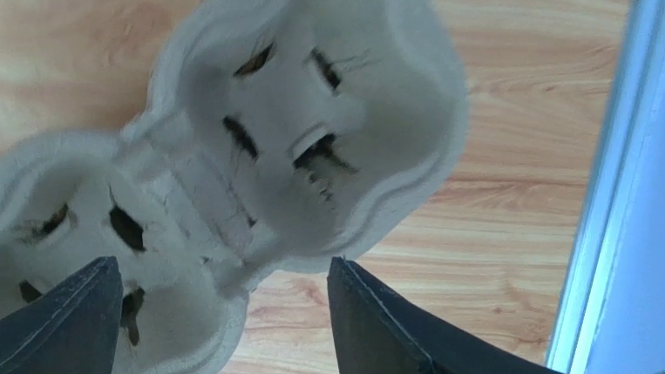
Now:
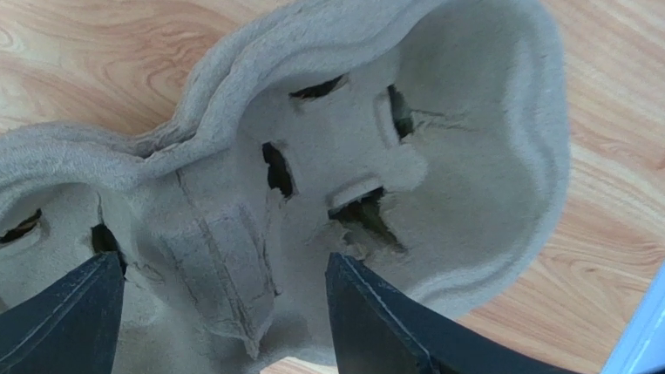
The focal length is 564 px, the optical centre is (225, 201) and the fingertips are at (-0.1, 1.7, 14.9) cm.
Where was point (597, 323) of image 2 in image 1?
[571, 134]
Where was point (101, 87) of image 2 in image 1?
[76, 79]
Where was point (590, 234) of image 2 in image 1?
[537, 58]
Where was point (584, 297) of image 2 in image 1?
[551, 115]
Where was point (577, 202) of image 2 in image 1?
[514, 33]
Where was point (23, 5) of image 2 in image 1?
out of view
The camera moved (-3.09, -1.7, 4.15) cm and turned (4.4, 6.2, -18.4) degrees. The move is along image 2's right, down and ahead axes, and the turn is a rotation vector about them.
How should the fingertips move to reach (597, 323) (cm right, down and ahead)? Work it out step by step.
Match in image 1: (571, 134)
Lens distortion: small
Without the rotation = (571, 134) rotated by (-4.4, -6.2, 18.4) degrees = (490, 276)
Shift in x = 490 − 597 = -107 px
Pixels from centre = 490 − 225 = 265 px
Depth = (focal length × move right − pixels from centre × move ahead) ÷ shift = (564 × (-3.09) − 265 × 4.15) ÷ (-107) = (-1742.76 − 1099.75) ÷ (-107) = -2842.51 ÷ (-107) = 26.6 cm
Right of the camera ≈ 17.8 cm
Down from the camera ≈ 5.8 cm
From the fingertips = (right, down, depth) − fingertips = (17.8, 5.8, 26.6) − (-0.1, 1.7, 14.9) = (17.9, 4.1, 11.7) cm
Between the fingers? no
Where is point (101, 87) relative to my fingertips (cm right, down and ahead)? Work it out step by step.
Match in image 1: (76, 79)
Lens distortion: small
Without the rotation = (76, 79) rotated by (-4.4, -6.2, 18.4) degrees = (53, 69)
Shift in x = 53 − 101 = -48 px
Pixels from centre = 53 − 225 = -172 px
Depth = (focal length × move right − pixels from centre × move ahead) ÷ shift = (564 × (-3.09) − (-172) × 4.15) ÷ (-48) = (-1742.76 − (-713.8)) ÷ (-48) = -1028.96 ÷ (-48) = 21.4 cm
Right of the camera = (x − centre x) × depth ÷ focal length = (101 − 225) × 21.4 ÷ 564 = -4.7 cm
Down from the camera = (y − centre y) × depth ÷ focal length = (87 − 201) × 21.4 ÷ 564 = -4.3 cm
From the fingertips = (right, down, depth) − fingertips = (-4.7, -4.3, 21.4) − (-0.1, 1.7, 14.9) = (-4.6, -6.0, 6.5) cm
Between the fingers? no
